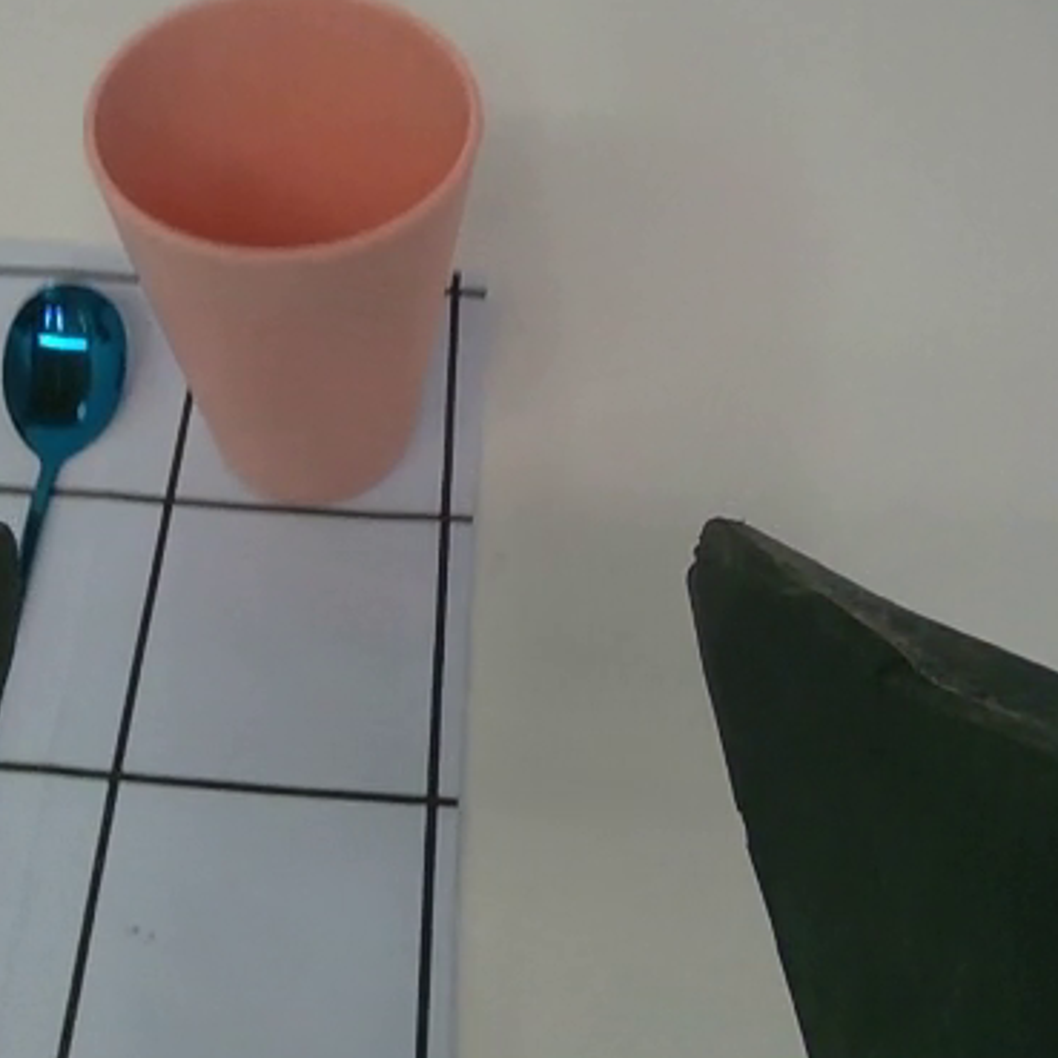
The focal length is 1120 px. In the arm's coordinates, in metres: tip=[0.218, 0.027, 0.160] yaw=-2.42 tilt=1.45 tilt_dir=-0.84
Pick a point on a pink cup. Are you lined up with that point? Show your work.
Pink cup: pixel (279, 133)
Spot straight below the gripper: (372, 809)
Gap right in the image ~ -0.022 m
Gap up in the image ~ 0.150 m
Image right, in the arm's axes = (cos(yaw), sin(yaw)) = (cos(-2.42), sin(-2.42)) = (-0.751, -0.661)
Image up, in the arm's axes = (-sin(yaw), cos(yaw)) = (0.661, -0.751)
Move = gap right * image right + gap up * image up = -0.022 * (-0.751, -0.661) + 0.150 * (0.661, -0.751) = (0.116, -0.098) m
New position = tip + move = (0.218, 0.027) + (0.116, -0.098) = (0.334, -0.071) m
Length of the move = sqrt(0.116**2 + (-0.098)**2) = 0.152 m
Lined up (within 0.02 m)? 0.152 >= 0.02, so no
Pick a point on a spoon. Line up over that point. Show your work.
Spoon: pixel (67, 348)
Spot straight below the gripper: (372, 809)
Gap right in the image ~ -0.091 m
Gap up in the image ~ 0.130 m
Image right, in the arm's axes = (cos(yaw), sin(yaw)) = (cos(-2.42), sin(-2.42)) = (-0.751, -0.661)
Image up, in the arm's axes = (-sin(yaw), cos(yaw)) = (0.661, -0.751)
Move = gap right * image right + gap up * image up = -0.091 * (-0.751, -0.661) + 0.130 * (0.661, -0.751) = (0.154, -0.037) m
New position = tip + move = (0.218, 0.027) + (0.154, -0.037) = (0.372, -0.010) m
Length of the move = sqrt(0.154**2 + (-0.037)**2) = 0.158 m
Lined up before moving (within 0.02 m)? 0.158 >= 0.02, so no
